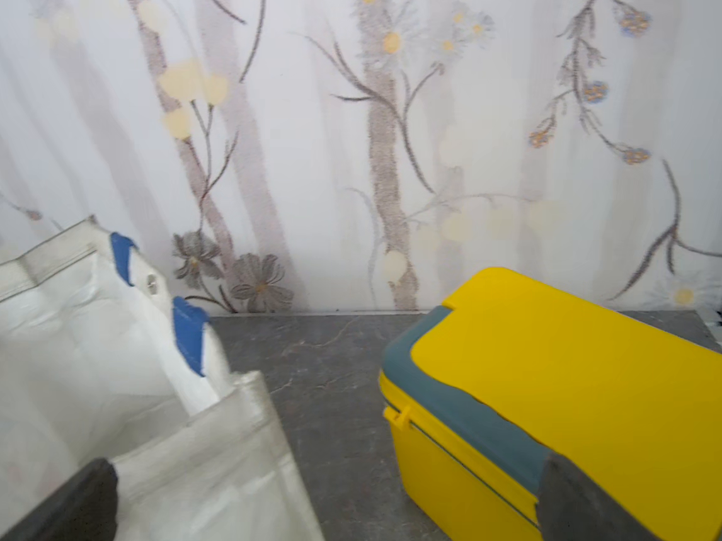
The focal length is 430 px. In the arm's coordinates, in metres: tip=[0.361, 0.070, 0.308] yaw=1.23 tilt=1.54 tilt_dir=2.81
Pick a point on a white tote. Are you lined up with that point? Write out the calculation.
White tote: at (56, 366)
Going straight down, the gripper lands: below the image
Offset right in the image ≈ -0.298 m
Offset up in the image ≈ 0.250 m
Image right, in the arm's axes = (cos(yaw), sin(yaw)) = (cos(1.23), sin(1.23)) = (0.334, 0.942)
Image up, in the arm's axes = (-sin(yaw), cos(yaw)) = (-0.942, 0.334)
Move = offset right × image right + offset up × image up = -0.298 × (0.334, 0.942) + 0.250 × (-0.942, 0.334) = (-0.335, -0.197) m
Goal = tip + move = (0.361, 0.070) + (-0.335, -0.197) = (0.026, -0.127) m
Length of the move = √((-0.335)² + (-0.197)²) = 0.389 m
Lined up (within 0.02 m)? 0.389 ≥ 0.02, so no
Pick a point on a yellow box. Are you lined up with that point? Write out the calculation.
Yellow box: at (522, 374)
Going straight down, the gripper lands: below the image
Offset right in the image ≈ 0.105 m
Offset up in the image ≈ 0.153 m
Image right, in the arm's axes = (cos(yaw), sin(yaw)) = (cos(1.23), sin(1.23)) = (0.334, 0.942)
Image up, in the arm's axes = (-sin(yaw), cos(yaw)) = (-0.942, 0.334)
Move = offset right × image right + offset up × image up = 0.105 × (0.334, 0.942) + 0.153 × (-0.942, 0.334) = (-0.109, 0.150) m
Goal = tip + move = (0.361, 0.070) + (-0.109, 0.150) = (0.252, 0.220) m
Length of the move = √((-0.109)² + 0.150²) = 0.185 m
Lined up (within 0.02 m)? 0.185 ≥ 0.02, so no
